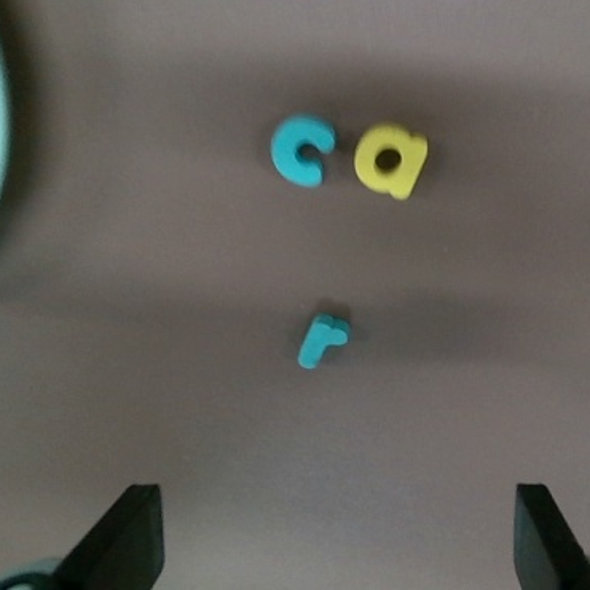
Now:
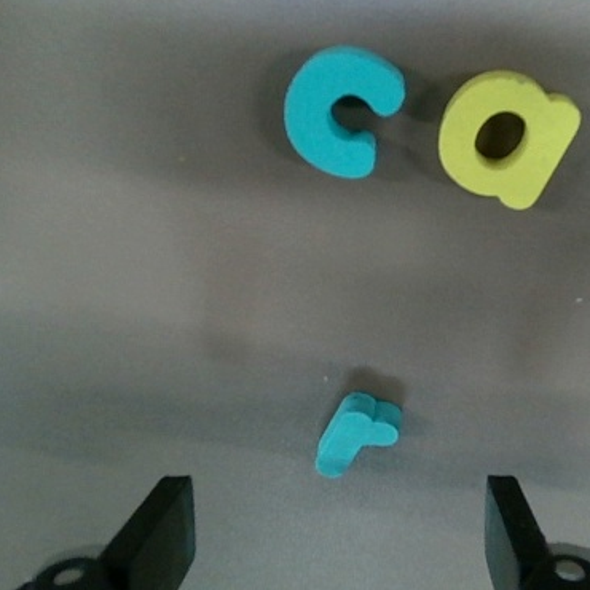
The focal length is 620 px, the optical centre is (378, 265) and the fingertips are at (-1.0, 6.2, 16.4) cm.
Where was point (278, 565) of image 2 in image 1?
[275, 435]
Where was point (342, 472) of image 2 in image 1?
[316, 364]
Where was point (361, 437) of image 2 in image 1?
[325, 339]
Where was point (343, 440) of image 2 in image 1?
[315, 342]
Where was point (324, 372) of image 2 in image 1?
[300, 301]
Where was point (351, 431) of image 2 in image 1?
[319, 335]
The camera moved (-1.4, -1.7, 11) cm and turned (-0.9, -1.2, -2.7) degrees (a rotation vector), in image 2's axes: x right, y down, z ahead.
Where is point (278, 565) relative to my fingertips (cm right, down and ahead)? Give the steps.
Same point in image 1: (275, 435)
Lens distortion: small
Without the rotation = (275, 435) rotated by (0.9, 1.2, 2.7) degrees = (281, 419)
Parallax in y = 419 - 565 = -146 px
Pixels from centre = 419 - 265 = 154 px
Depth = (focal length * move down - pixels from centre * move ahead) / parallax = (620 * (-1.7) - 154 * 11) / (-146) = (-1054 - 1694) / (-146) = -2748 / (-146) = 18.8 cm
Right of the camera = (x - centre x) * depth / focal length = (278 - 378) * 18.8 / 620 = -3.0 cm
Down from the camera = (y - centre y) * depth / focal length = (565 - 265) * 18.8 / 620 = 9.1 cm
From the fingertips = (right, down, depth) - fingertips = (-3.0, 9.1, 18.8) - (-1.0, 6.2, 16.4) = (-2.0, 2.9, 2.4) cm
If I closed now, would that point be between the fingertips? no
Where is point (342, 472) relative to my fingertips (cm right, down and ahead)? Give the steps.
Same point in image 1: (316, 364)
Lens distortion: small
Without the rotation = (316, 364) rotated by (0.9, 1.2, 2.7) degrees = (325, 351)
Parallax in y = 351 - 472 = -121 px
Pixels from centre = 351 - 265 = 86 px
Depth = (focal length * move down - pixels from centre * move ahead) / parallax = (620 * (-1.7) - 86 * 11) / (-121) = (-1054 - 946) / (-121) = -2000 / (-121) = 16.5 cm
Right of the camera = (x - centre x) * depth / focal length = (342 - 378) * 16.5 / 620 = -1.0 cm
Down from the camera = (y - centre y) * depth / focal length = (472 - 265) * 16.5 / 620 = 5.5 cm
From the fingertips = (right, down, depth) - fingertips = (-1.0, 5.5, 16.5) - (-1.0, 6.2, 16.4) = (0.0, -0.7, 0.1) cm
If I closed now, would that point be between the fingertips? yes
